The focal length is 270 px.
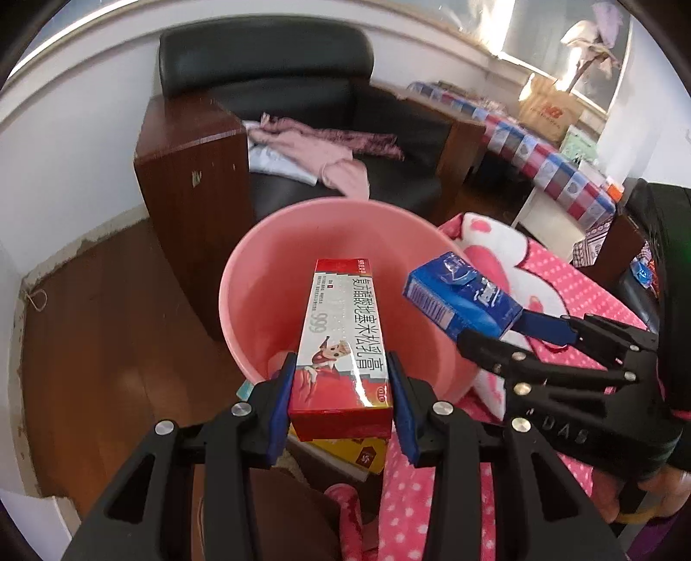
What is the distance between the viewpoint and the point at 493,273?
267 millimetres

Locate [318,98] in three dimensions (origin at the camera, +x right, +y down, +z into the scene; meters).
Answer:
(-0.088, -0.671, 0.736)

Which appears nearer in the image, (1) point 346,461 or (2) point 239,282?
(2) point 239,282

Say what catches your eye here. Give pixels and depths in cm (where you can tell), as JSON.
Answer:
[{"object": "floor", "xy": [108, 324]}, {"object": "tissue pack", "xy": [462, 298], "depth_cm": 15.6}, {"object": "checked cloth", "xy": [553, 173], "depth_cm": 84.4}, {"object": "yellow box", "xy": [354, 453], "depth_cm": 32.8}, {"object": "pink plastic basin", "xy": [268, 242], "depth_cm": 23.9}]

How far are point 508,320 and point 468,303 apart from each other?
0.098 ft

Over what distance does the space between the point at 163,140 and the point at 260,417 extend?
0.426 m

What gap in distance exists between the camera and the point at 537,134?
1.017 metres

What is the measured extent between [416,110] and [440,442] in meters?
0.831

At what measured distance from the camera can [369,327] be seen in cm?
12.8

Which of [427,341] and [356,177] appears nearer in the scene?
[427,341]

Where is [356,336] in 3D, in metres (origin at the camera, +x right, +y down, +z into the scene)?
(0.006, 0.020, 0.123)

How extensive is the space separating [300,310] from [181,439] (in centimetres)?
28.6

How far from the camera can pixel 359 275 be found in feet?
0.577

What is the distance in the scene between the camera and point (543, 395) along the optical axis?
0.073 m

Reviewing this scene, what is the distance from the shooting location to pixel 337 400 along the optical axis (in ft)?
0.302

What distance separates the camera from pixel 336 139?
27.07 inches

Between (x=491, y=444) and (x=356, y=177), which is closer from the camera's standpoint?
(x=491, y=444)

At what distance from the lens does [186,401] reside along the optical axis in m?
0.568
